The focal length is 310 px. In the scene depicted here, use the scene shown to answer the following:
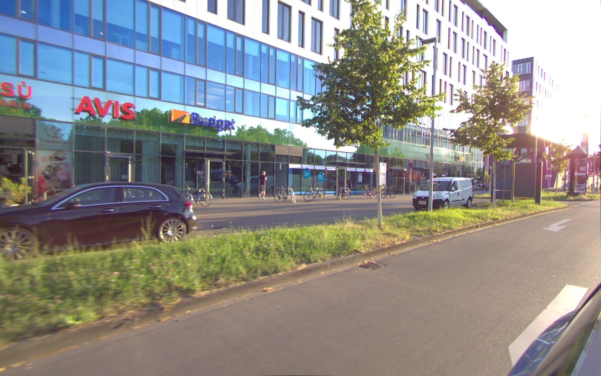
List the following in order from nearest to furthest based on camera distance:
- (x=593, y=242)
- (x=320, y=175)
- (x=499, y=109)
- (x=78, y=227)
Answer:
(x=78, y=227)
(x=593, y=242)
(x=499, y=109)
(x=320, y=175)

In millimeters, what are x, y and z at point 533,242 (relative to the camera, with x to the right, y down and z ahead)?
(6170, 1440, 8094)

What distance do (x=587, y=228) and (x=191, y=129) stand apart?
18807 millimetres

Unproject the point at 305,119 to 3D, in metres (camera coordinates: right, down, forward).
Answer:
(0.28, -1.95, 9.68)

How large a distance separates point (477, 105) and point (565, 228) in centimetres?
806

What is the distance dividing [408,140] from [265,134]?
19.2 metres

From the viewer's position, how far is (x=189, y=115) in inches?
726

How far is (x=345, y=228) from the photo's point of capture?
8.08m

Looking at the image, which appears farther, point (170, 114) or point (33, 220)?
point (170, 114)

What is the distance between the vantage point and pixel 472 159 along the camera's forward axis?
151 feet

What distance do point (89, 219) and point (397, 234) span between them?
276 inches

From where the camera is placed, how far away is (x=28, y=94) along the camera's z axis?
13808mm

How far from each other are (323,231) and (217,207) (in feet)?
30.8

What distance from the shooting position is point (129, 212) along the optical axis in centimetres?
663

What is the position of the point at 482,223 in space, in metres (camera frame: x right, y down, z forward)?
(6.56, 1.33, 10.98)

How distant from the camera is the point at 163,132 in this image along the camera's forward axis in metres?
17.8

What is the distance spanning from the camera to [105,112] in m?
15.6

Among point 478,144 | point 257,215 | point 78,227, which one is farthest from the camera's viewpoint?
point 478,144

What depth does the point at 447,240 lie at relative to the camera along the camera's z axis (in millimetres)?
8267

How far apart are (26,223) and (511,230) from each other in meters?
12.8

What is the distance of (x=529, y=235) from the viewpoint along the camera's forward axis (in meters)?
9.18

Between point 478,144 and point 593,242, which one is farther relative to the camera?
point 478,144

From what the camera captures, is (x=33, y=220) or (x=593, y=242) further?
(x=593, y=242)
